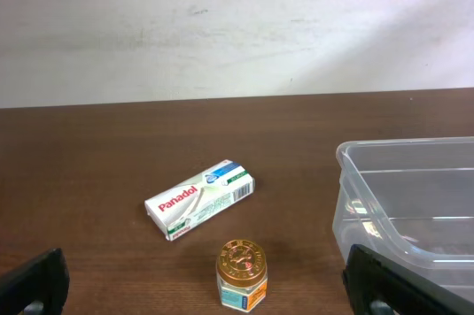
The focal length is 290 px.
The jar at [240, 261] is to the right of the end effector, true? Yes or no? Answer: yes
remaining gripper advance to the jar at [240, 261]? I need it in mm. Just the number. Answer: 95
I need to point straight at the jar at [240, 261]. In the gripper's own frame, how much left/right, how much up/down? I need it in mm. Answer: right 25; down 97
